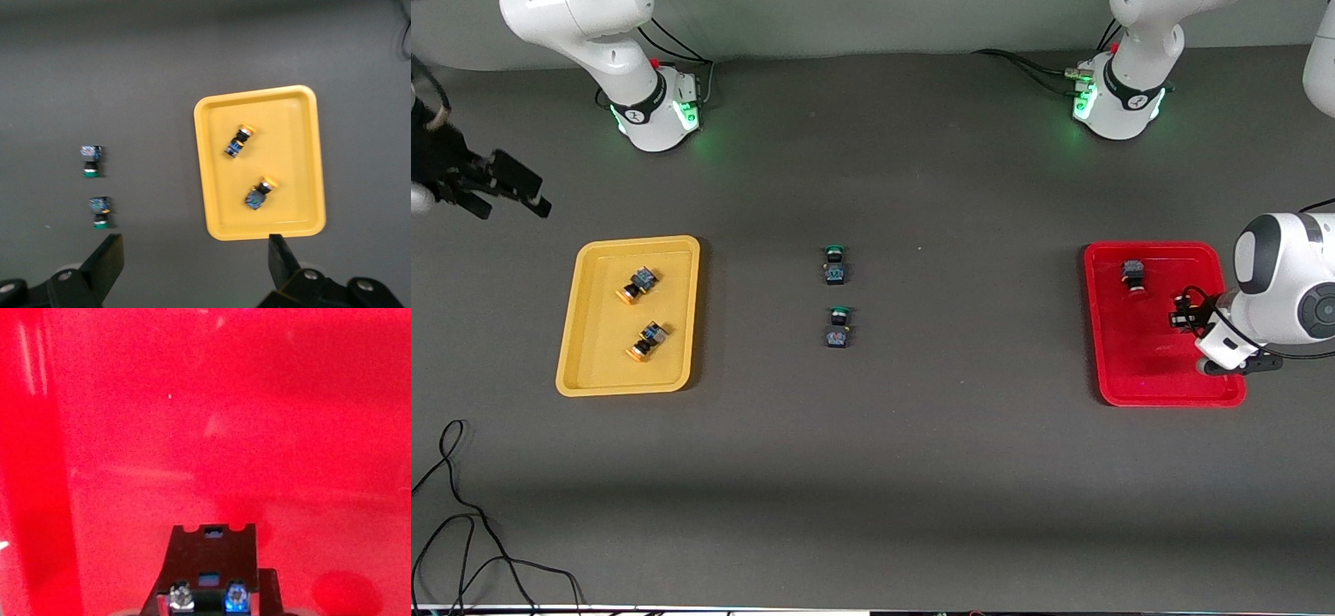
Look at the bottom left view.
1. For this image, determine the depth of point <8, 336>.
0.149 m
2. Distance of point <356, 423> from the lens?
0.159 m
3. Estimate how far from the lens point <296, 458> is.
0.169 m
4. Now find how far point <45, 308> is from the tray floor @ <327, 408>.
0.111 m
